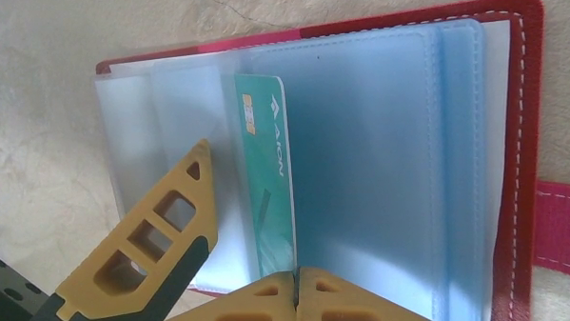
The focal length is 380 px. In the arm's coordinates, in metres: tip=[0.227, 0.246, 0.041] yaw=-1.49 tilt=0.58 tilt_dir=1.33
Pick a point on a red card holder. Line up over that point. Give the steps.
Red card holder: at (523, 108)
Spot straight below the gripper: (342, 244)
Gap right in the image ≈ 0.042 m
Gap up in the image ≈ 0.045 m
Image right, in the arm's axes = (cos(yaw), sin(yaw)) = (cos(-1.49), sin(-1.49)) = (0.081, -0.997)
Image up, in the arm's axes = (-sin(yaw), cos(yaw)) = (0.997, 0.081)
Move = gap right * image right + gap up * image up = 0.042 * (0.081, -0.997) + 0.045 * (0.997, 0.081) = (0.048, -0.038) m
Target = tip + move = (0.227, 0.246) + (0.048, -0.038) = (0.275, 0.208) m
Length of the move = sqrt(0.048^2 + (-0.038)^2) = 0.061 m
Lined up already (within 0.02 m)? 0.061 >= 0.02, so no
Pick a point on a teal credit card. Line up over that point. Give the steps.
Teal credit card: at (268, 176)
Spot straight below the gripper: (342, 244)
Gap right in the image ≈ -0.013 m
Gap up in the image ≈ 0.025 m
Image right, in the arm's axes = (cos(yaw), sin(yaw)) = (cos(-1.49), sin(-1.49)) = (0.081, -0.997)
Image up, in the arm's axes = (-sin(yaw), cos(yaw)) = (0.997, 0.081)
Move = gap right * image right + gap up * image up = -0.013 * (0.081, -0.997) + 0.025 * (0.997, 0.081) = (0.024, 0.015) m
Target = tip + move = (0.227, 0.246) + (0.024, 0.015) = (0.251, 0.261) m
Length of the move = sqrt(0.024^2 + 0.015^2) = 0.028 m
Lined up already (within 0.02 m)? 0.028 >= 0.02, so no
